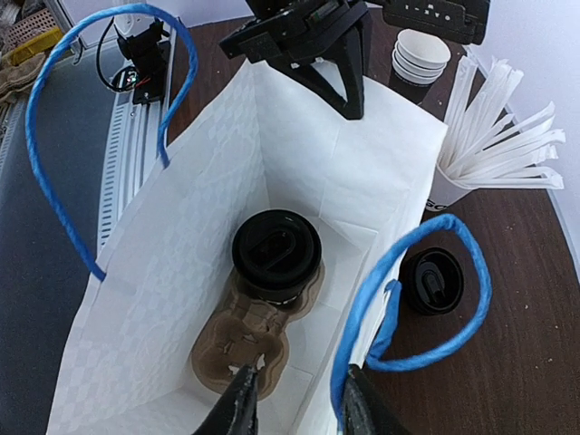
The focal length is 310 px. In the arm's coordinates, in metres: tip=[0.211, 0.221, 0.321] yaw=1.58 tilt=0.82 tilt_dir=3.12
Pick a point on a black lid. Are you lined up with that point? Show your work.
Black lid: at (276, 251)
Spot straight below the gripper: (293, 351)
Error right in the picture: about -0.015 m
Error up in the picture: about 0.102 m
Picture right, in the arm's axes = (cos(yaw), sin(yaw)) = (cos(1.58), sin(1.58)) = (-0.009, 1.000)
Picture up, in the arm's axes = (-sin(yaw), cos(yaw)) = (-1.000, -0.009)
Move = error right * picture right + error up * picture up = -0.015 * (-0.009, 1.000) + 0.102 * (-1.000, -0.009) = (-0.102, -0.016) m
Target = tip + move = (0.211, 0.221) + (-0.102, -0.016) = (0.109, 0.205) m
Distance to move = sqrt((-0.102)^2 + (-0.016)^2) = 0.103 m
Lined up (within 0.02 m)? 0.103 >= 0.02, so no
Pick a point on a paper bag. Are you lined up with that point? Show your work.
Paper bag: at (268, 145)
Spot straight below the gripper: (293, 351)
Error right in the picture: about -0.022 m
Error up in the picture: about 0.197 m
Picture right, in the arm's axes = (cos(yaw), sin(yaw)) = (cos(1.58), sin(1.58)) = (-0.009, 1.000)
Picture up, in the arm's axes = (-sin(yaw), cos(yaw)) = (-1.000, -0.009)
Move = error right * picture right + error up * picture up = -0.022 * (-0.009, 1.000) + 0.197 * (-1.000, -0.009) = (-0.197, -0.024) m
Target = tip + move = (0.211, 0.221) + (-0.197, -0.024) = (0.014, 0.197) m
Distance to move = sqrt((-0.197)^2 + (-0.024)^2) = 0.198 m
Lined up (within 0.02 m)? 0.198 >= 0.02, so no
